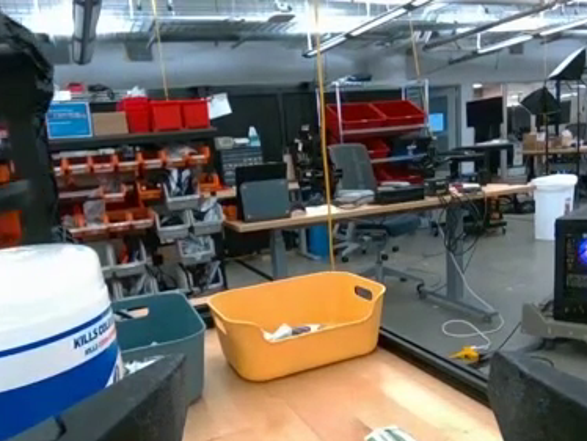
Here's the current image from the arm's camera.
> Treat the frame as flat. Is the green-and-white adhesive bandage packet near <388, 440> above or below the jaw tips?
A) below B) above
A
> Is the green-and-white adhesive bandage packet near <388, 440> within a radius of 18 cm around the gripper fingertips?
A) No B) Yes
A
